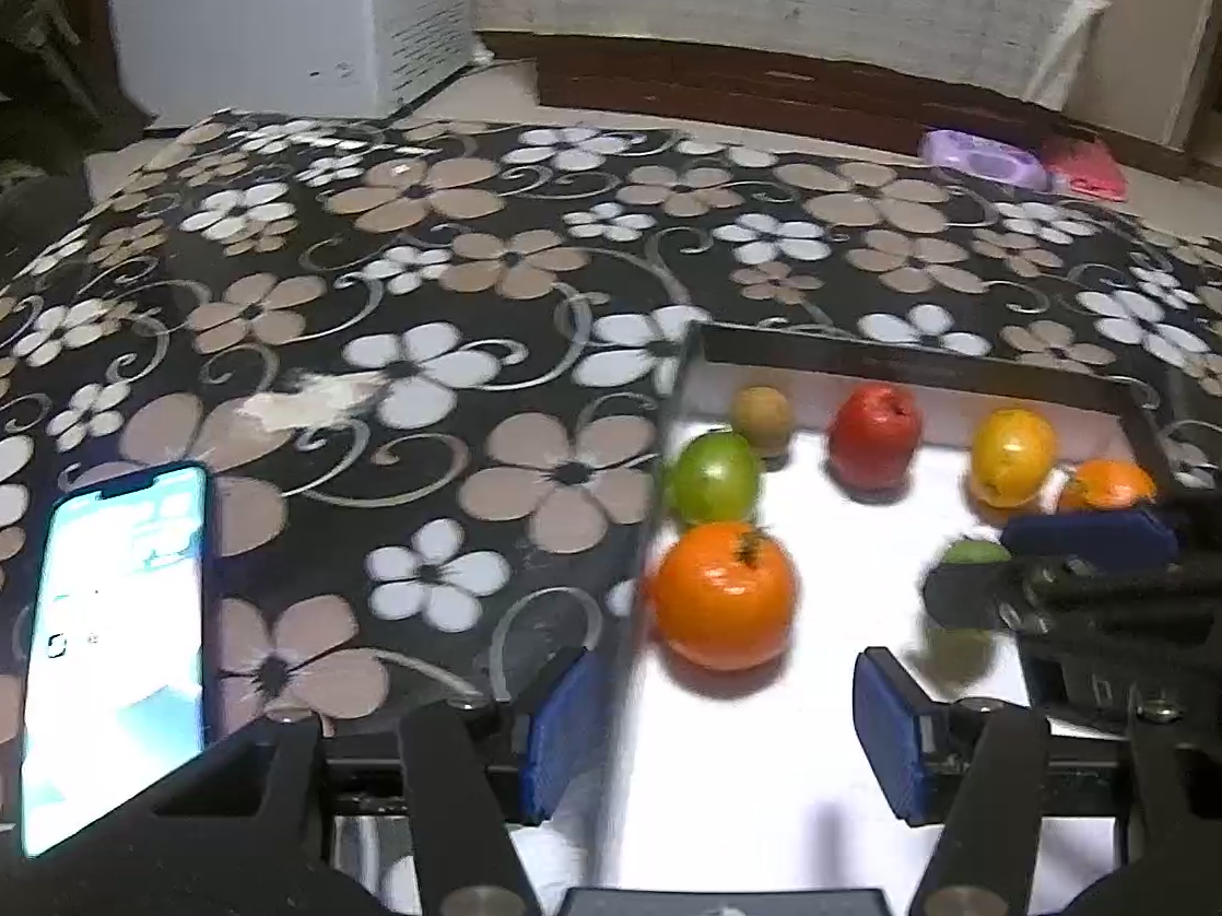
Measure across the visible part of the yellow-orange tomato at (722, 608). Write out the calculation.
Real size ≈ 4.0 cm
Opposite edges: (722, 521), (722, 670)
Size in the image = 670 − 521 = 149 px
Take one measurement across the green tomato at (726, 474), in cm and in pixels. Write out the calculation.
Real size ≈ 3.0 cm
Opposite edges: (666, 480), (762, 472)
Size in the image = √((762 − 666)² + (480 − 472)²) = 96 px
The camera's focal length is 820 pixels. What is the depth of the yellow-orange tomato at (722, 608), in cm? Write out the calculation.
Distance = focal length × real size / size in the image = 820 × 4.0 / 149 = 22.0 cm
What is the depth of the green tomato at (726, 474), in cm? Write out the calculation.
Distance = focal length × real size / size in the image = 820 × 3.0 / 96 = 25.6 cm
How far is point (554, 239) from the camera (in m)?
0.40
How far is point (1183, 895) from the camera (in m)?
0.06
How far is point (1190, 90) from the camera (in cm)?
178.6
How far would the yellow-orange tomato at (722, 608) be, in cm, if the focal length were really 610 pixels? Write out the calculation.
Distance = focal length × real size / size in the image = 610 × 4.0 / 149 = 16.4 cm
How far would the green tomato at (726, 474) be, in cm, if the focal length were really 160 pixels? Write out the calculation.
Distance = focal length × real size / size in the image = 160 × 3.0 / 96 = 5.0 cm
